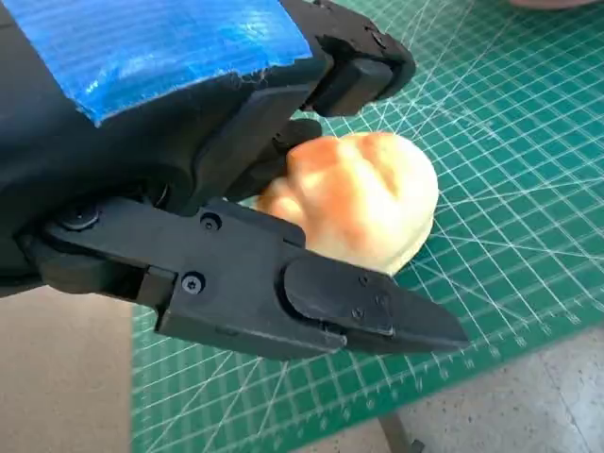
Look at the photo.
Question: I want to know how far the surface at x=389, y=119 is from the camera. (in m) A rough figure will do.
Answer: 0.21

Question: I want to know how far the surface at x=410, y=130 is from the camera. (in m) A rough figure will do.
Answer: 0.20

